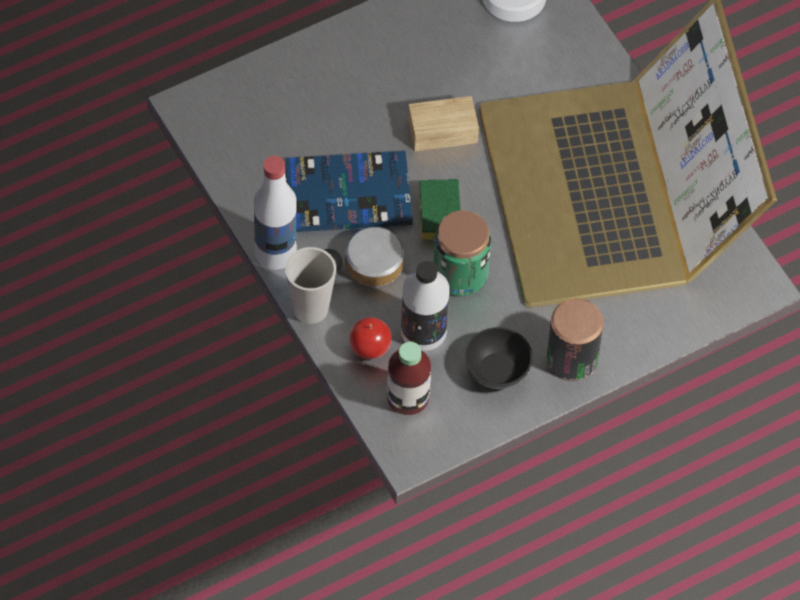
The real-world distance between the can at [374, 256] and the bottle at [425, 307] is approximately 0.17 meters.
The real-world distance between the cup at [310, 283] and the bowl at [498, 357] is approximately 0.29 meters.
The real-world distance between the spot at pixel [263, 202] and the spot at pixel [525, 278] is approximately 0.41 meters.
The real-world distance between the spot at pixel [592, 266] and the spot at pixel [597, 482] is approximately 0.97 meters.
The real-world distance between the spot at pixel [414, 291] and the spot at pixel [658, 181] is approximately 0.47 meters.
